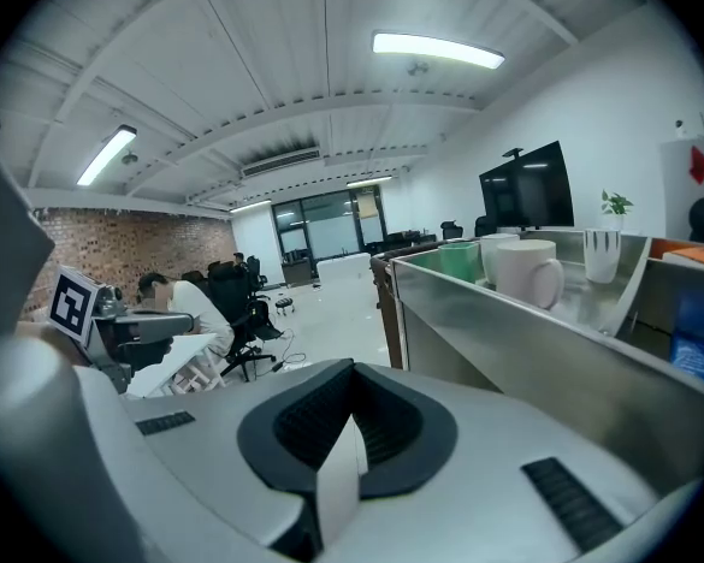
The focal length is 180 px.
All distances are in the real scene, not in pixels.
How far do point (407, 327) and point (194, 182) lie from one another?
4.261m

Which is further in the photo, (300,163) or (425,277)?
(300,163)

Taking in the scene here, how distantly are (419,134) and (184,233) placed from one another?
5.205 m

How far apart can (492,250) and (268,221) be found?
513.5 centimetres

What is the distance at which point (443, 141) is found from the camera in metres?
2.677

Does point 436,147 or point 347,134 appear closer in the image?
point 347,134

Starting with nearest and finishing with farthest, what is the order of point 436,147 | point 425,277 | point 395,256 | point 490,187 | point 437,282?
point 437,282
point 425,277
point 395,256
point 490,187
point 436,147

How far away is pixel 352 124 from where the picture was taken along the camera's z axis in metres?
2.214

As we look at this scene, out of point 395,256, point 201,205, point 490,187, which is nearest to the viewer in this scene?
point 395,256

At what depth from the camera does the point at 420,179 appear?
4007 millimetres

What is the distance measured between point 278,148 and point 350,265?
3.038 meters

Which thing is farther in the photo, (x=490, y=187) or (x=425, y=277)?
(x=490, y=187)

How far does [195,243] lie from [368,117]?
432.2 cm

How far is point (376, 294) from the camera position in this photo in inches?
130.12

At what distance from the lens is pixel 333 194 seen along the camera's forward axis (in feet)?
14.314

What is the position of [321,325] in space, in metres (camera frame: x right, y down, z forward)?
(-0.423, 0.620, 2.521)

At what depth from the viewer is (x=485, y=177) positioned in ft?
5.594

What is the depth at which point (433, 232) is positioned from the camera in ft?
13.389

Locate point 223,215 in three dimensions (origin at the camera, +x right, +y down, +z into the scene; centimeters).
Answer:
(-354.3, -176.1, 420.8)

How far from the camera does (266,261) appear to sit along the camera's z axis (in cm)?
470.0

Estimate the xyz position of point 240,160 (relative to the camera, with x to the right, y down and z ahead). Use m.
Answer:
(-1.964, -2.085, 2.498)

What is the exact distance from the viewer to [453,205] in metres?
3.085

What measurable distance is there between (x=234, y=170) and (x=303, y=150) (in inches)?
52.65
